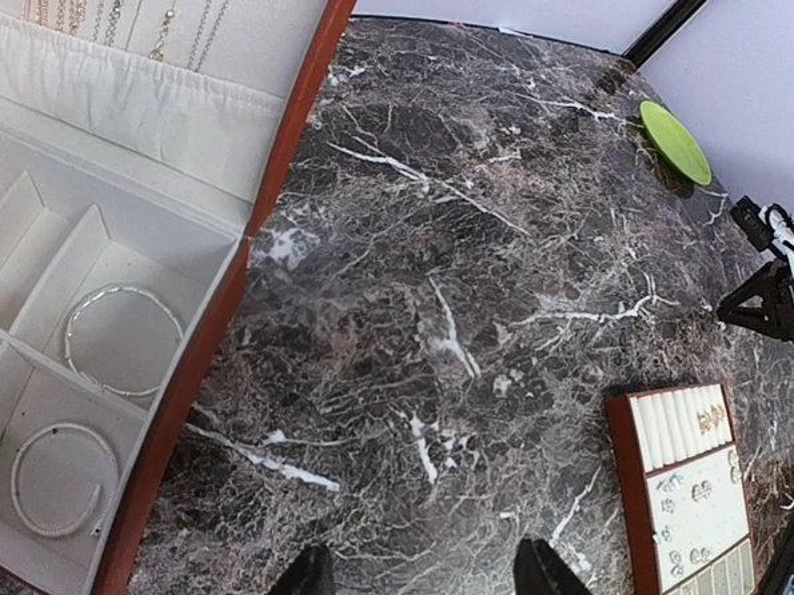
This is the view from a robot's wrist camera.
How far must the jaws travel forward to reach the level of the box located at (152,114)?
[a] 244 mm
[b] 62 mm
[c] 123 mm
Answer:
c
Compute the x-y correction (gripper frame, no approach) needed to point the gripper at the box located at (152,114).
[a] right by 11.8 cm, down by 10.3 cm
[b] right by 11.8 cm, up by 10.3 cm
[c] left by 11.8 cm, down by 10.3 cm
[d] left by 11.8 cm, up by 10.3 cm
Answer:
d
